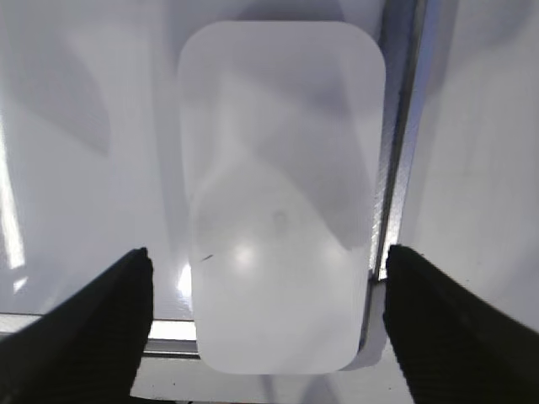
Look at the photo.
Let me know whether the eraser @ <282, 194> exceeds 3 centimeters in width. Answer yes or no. yes
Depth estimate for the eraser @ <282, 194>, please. about 12.9 centimeters
